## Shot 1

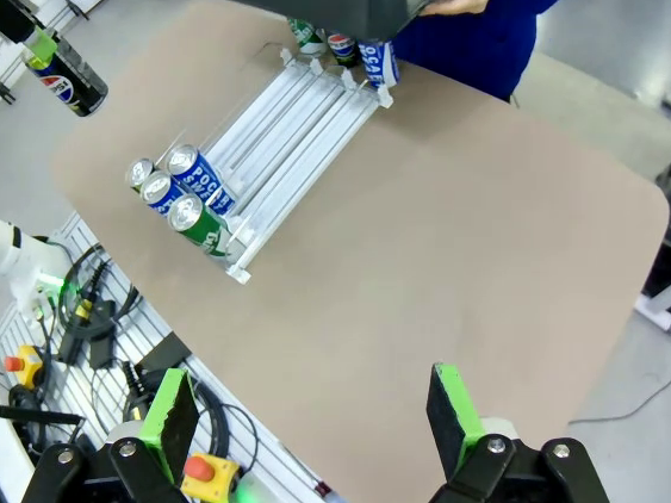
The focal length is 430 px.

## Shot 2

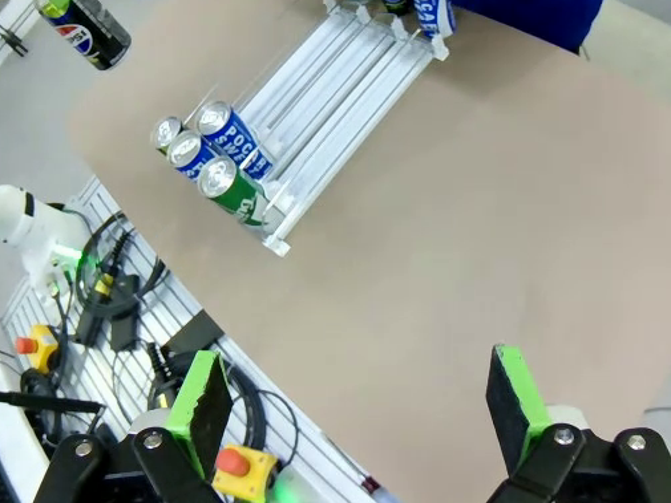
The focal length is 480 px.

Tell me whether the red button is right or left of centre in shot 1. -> Left.
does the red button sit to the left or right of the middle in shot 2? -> Left.
